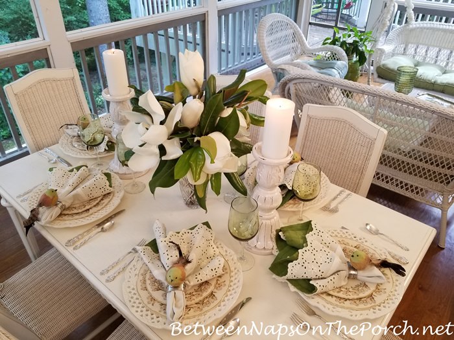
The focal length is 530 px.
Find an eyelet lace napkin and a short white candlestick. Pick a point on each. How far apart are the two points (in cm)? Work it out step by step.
Eyelet lace napkin: at (314, 260), depth ~ 125.6 cm
Short white candlestick: at (268, 199), depth ~ 134.0 cm
Difference in the image plane ~ 17.3 cm
Depth difference = 134.0 - 125.6 = 8.4 cm
Distance = sqrt(difference in the image plane**2 + depth difference**2) = sqrt(17.3**2 + 8.4**2) = 19.2 cm
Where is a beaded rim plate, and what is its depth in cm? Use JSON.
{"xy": [194, 310], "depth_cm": 119.4}
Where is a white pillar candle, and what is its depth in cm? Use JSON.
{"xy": [277, 127], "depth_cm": 123.6}
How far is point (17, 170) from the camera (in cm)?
167.1
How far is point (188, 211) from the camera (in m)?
1.51
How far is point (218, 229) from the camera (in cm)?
144.8
